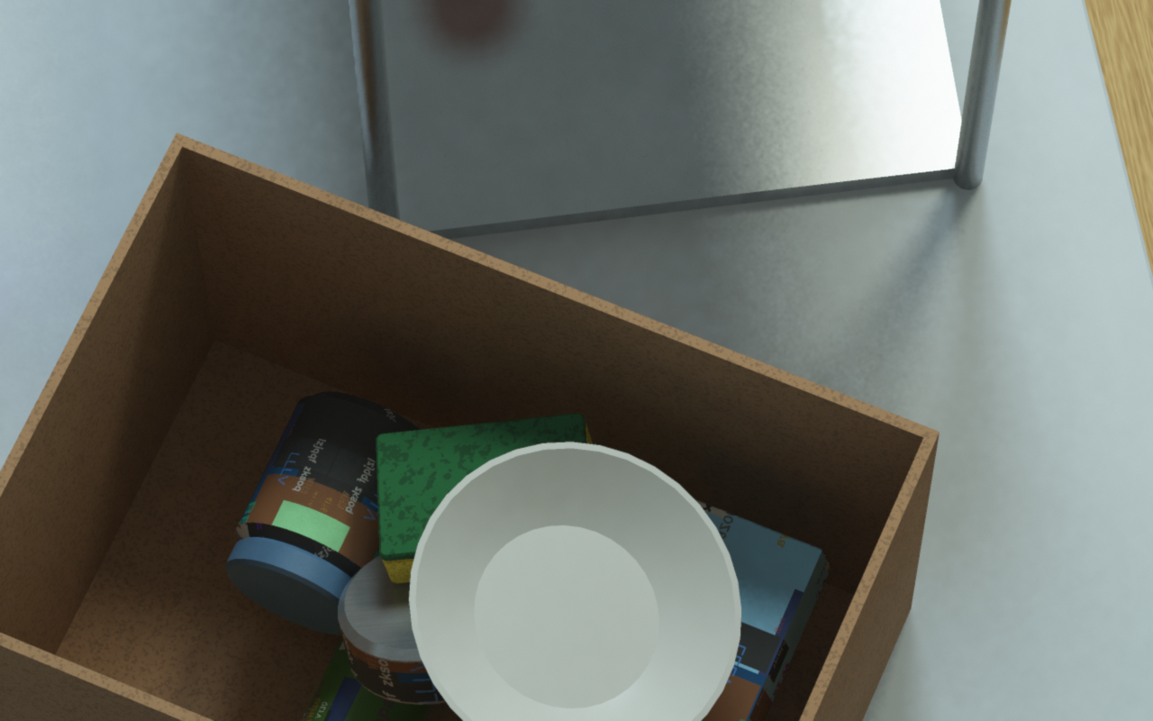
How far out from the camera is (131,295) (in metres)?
2.297

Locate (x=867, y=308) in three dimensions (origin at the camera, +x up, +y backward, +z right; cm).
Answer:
(2.6, -249.2, 14.7)

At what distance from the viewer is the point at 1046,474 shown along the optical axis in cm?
245.5

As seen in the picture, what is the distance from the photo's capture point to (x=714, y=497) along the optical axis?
239.0cm

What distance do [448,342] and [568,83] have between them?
0.739ft

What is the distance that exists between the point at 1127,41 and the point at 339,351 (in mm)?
1108

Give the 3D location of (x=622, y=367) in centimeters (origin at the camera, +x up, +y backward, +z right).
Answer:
(-0.3, -229.7, 2.2)

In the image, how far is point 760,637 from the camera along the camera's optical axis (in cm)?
229.3

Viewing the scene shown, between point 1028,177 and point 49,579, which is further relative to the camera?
point 1028,177

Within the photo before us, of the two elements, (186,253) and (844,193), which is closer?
(186,253)

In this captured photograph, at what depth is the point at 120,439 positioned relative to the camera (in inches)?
93.62

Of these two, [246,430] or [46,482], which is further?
[246,430]

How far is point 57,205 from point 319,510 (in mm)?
281

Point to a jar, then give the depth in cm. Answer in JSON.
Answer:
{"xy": [314, 510], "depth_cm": 232.8}

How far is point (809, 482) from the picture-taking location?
2.325 metres

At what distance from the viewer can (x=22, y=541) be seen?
2.279m

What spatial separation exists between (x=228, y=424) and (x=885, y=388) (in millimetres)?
329

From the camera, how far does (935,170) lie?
8.238 ft
